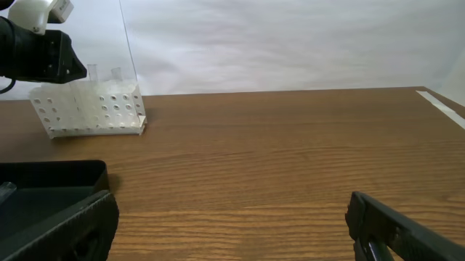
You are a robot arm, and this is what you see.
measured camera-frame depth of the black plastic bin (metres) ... 0.296
